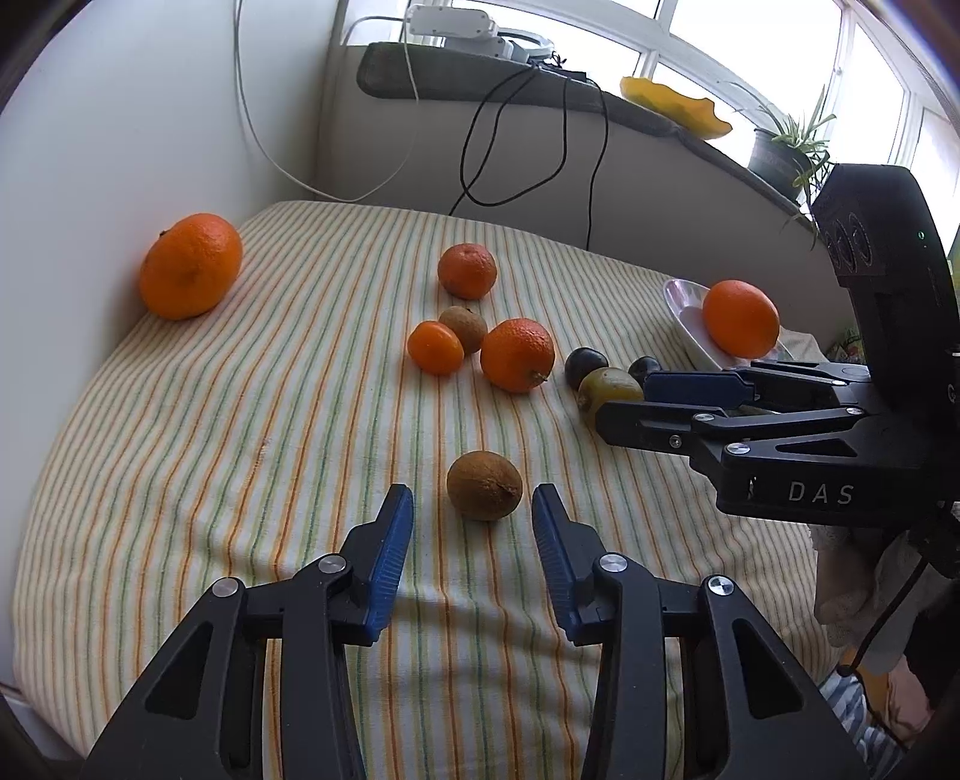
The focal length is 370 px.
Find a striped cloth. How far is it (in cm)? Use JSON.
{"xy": [231, 440], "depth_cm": 12.9}
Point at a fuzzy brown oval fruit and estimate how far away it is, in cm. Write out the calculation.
Location: (485, 486)
Edge pixels: (447, 486), (522, 486)
Size in the image = 522 - 447 = 75 px
Physical size ≈ 2.6 cm
Distance from the camera = focal length · physical size / size in the image = 370 · 2.6 / 75 = 12.8 cm
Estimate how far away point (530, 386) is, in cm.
18.0
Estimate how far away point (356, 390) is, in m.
0.161
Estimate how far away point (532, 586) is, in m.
0.116
